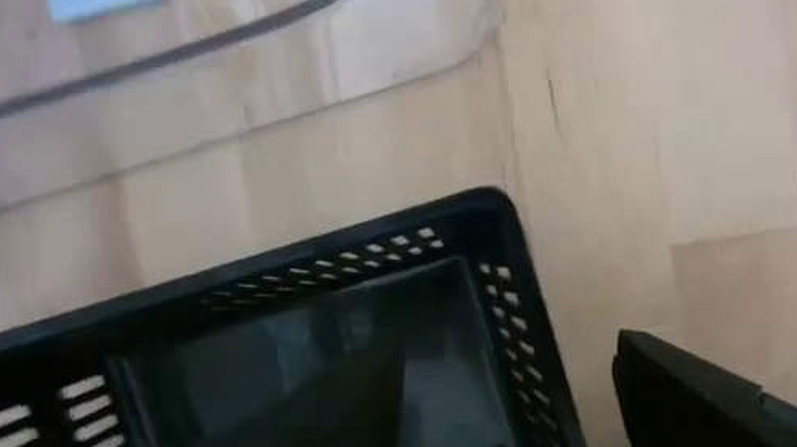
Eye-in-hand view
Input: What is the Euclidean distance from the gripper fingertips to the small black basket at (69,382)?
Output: approx. 6.0 inches
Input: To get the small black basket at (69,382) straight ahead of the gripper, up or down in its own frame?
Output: down
